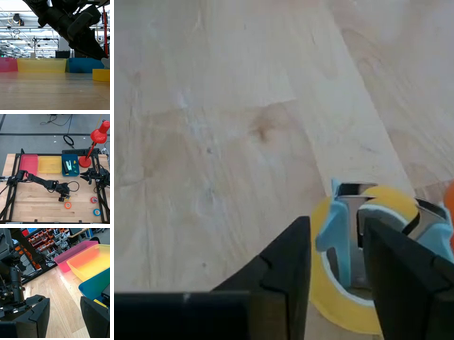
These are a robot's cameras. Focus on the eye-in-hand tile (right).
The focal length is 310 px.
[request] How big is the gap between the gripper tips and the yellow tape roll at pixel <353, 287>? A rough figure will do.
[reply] 3cm
